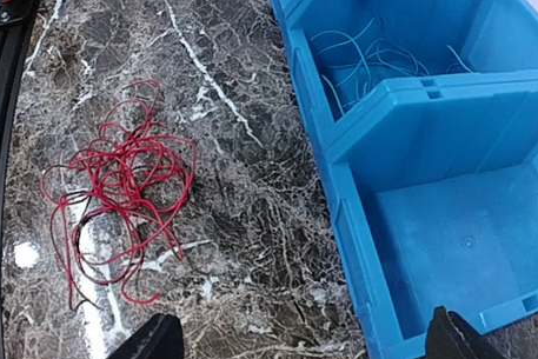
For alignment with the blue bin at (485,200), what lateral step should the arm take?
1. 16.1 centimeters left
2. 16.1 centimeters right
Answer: 2.
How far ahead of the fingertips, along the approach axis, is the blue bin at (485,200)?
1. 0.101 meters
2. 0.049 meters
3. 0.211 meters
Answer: 3.
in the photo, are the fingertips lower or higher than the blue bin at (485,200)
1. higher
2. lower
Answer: 2.
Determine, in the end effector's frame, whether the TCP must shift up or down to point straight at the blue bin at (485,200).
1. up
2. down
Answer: 2.
